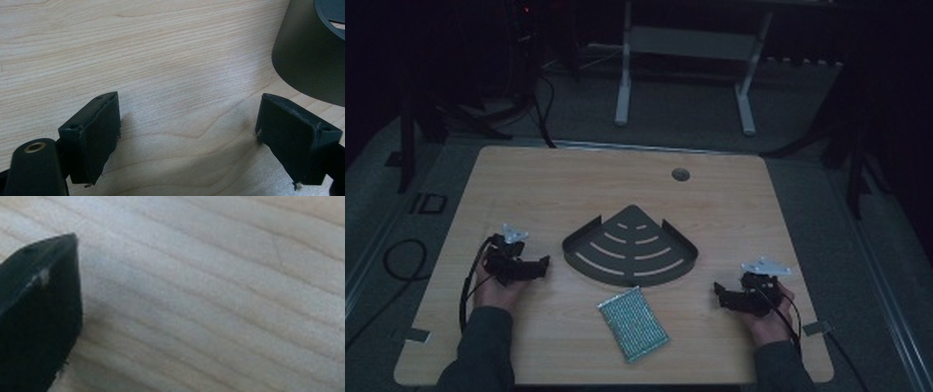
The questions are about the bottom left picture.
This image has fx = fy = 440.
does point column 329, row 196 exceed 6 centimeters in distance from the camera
Yep

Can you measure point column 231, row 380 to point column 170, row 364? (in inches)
0.5 inches

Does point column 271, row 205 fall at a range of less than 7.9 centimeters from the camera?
Nope

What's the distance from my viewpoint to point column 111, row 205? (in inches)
4.6 inches

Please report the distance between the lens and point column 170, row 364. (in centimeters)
10.1 centimeters

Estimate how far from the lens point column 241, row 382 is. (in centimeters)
9.8 centimeters

